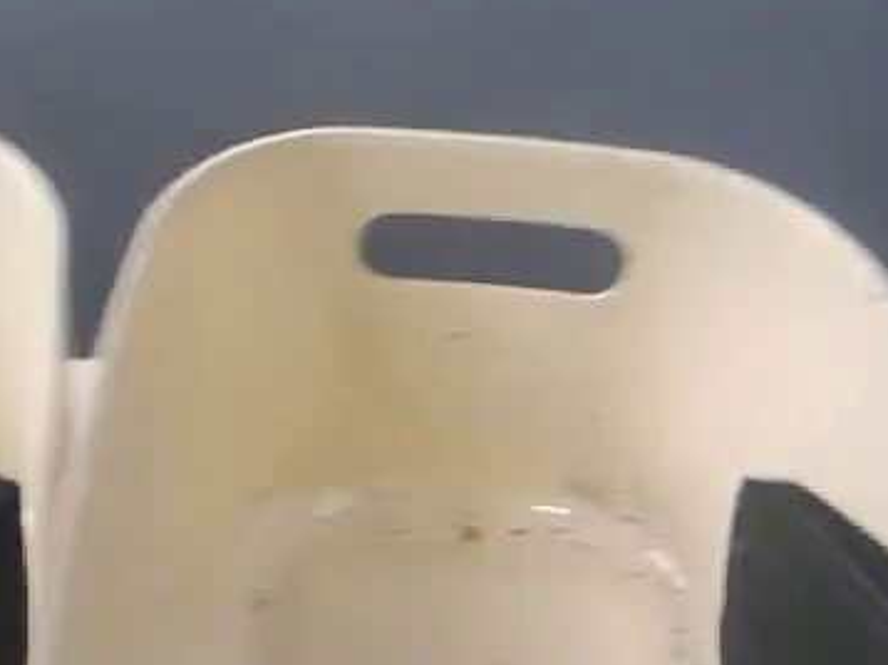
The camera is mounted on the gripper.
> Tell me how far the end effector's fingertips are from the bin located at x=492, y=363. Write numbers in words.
Ten inches
